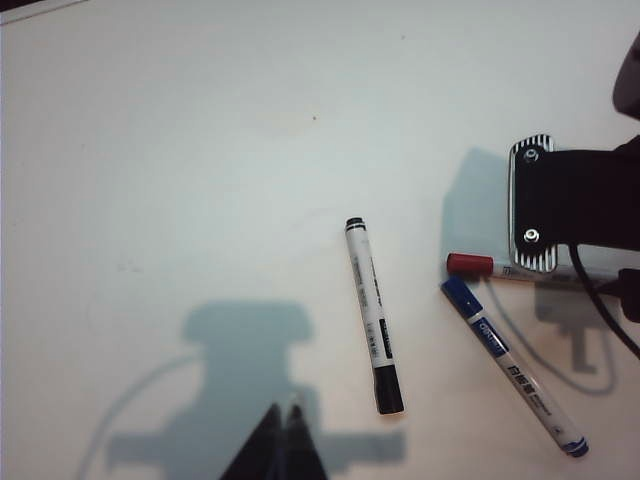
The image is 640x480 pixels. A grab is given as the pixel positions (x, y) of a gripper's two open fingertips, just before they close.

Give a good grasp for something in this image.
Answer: [[418, 263], [519, 269]]

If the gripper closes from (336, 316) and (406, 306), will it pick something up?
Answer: Yes

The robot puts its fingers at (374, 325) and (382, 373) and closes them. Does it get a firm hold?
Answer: No

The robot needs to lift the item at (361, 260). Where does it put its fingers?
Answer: [[347, 315], [396, 307]]

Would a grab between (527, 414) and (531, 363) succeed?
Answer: No

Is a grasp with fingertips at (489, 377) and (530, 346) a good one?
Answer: Yes

